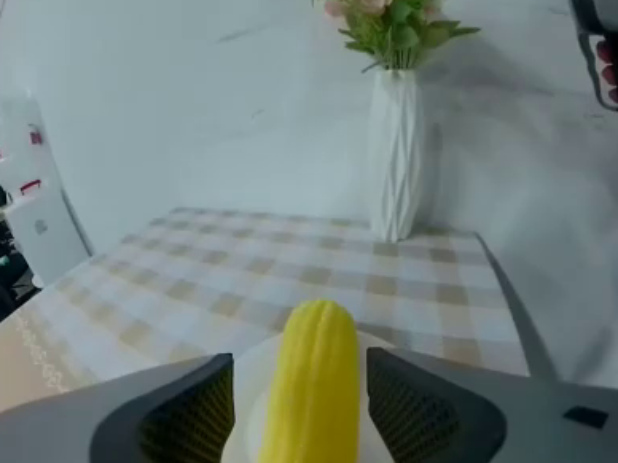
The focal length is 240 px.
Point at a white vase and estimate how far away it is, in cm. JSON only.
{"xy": [395, 171], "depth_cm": 26.1}
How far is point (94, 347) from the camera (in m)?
0.20
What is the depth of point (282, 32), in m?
0.28
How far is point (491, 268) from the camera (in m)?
0.24
